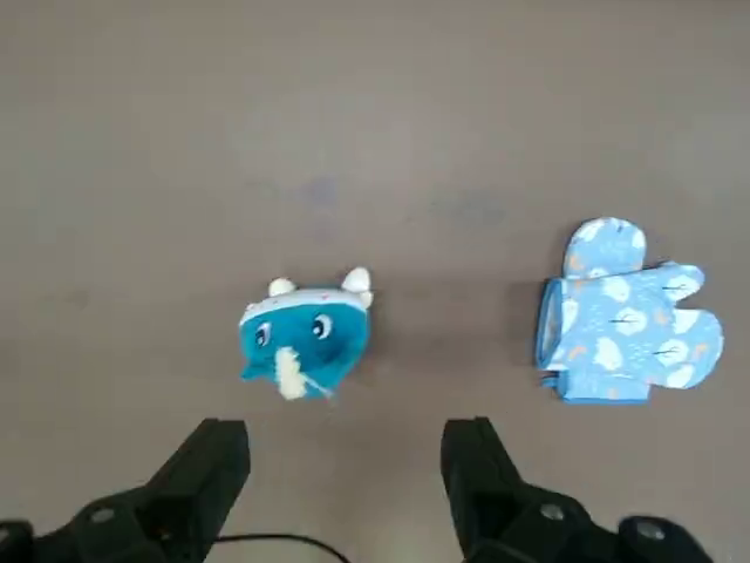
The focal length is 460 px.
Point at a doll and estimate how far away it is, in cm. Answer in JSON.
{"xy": [307, 334], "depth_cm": 45.0}
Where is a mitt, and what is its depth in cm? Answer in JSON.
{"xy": [621, 318], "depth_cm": 59.4}
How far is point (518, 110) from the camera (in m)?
0.59
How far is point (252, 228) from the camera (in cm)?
60.4
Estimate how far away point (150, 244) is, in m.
0.60
